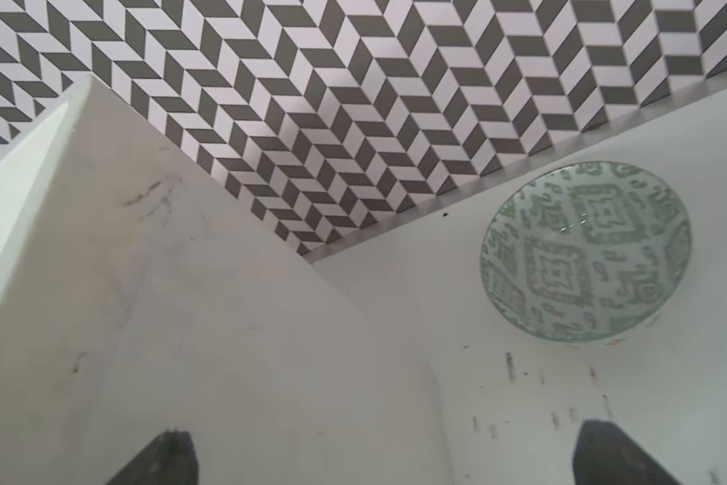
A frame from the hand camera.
- lateral gap from the fingertips to the green-patterned round bowl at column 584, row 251 (millimeters; count right as positive): +157
- jaw tips to the green-patterned round bowl forward along the gripper's pointing direction (millimeters): 191
